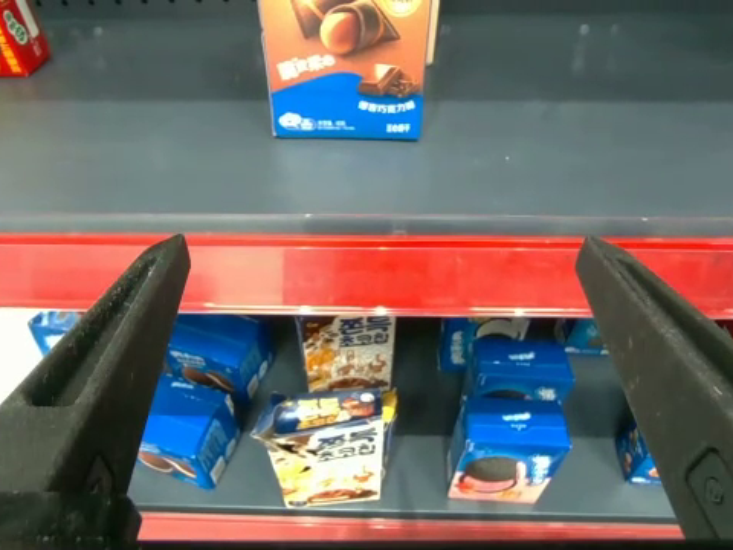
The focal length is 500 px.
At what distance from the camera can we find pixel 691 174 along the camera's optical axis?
0.881 ft

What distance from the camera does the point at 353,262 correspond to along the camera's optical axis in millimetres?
233

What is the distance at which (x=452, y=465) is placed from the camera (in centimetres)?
50.8

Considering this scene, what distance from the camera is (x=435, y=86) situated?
33.3cm

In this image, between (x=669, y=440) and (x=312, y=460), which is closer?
(x=669, y=440)

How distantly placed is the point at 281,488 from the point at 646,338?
0.441 meters

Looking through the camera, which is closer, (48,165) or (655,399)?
(655,399)

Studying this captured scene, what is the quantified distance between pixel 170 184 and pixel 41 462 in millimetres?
206

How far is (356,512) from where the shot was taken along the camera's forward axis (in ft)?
1.663

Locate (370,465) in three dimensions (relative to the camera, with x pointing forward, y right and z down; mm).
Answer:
(467, 3, 179)

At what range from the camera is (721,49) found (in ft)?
1.252

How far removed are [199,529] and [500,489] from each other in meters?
0.306

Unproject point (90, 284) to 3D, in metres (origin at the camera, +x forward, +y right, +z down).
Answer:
(0.236, -0.135, 0.005)

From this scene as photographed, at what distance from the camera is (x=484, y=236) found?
0.237 metres

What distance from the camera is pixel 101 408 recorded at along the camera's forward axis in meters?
0.077

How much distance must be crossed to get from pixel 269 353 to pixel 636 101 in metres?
0.465

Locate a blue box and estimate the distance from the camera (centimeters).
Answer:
[347, 69], 25.6 centimeters

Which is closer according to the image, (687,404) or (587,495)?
(687,404)
